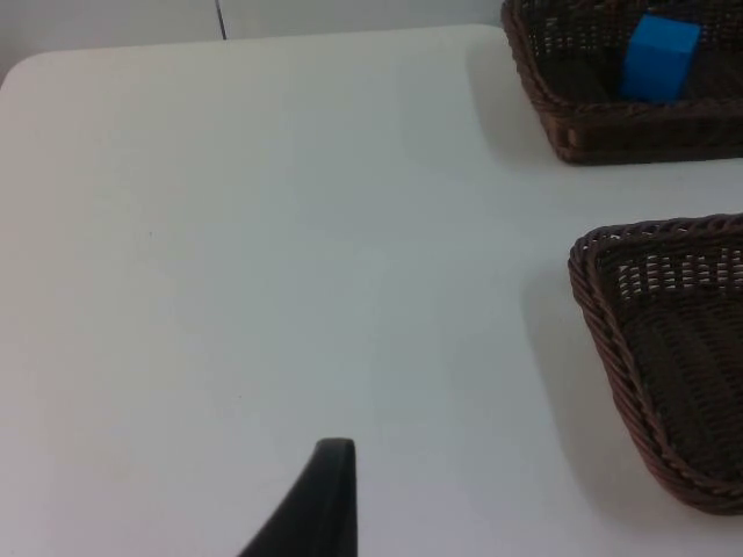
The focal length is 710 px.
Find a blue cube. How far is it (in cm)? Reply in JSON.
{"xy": [659, 57], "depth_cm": 58.4}
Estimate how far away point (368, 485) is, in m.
0.417
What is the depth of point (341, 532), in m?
0.092
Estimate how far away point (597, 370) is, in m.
0.465
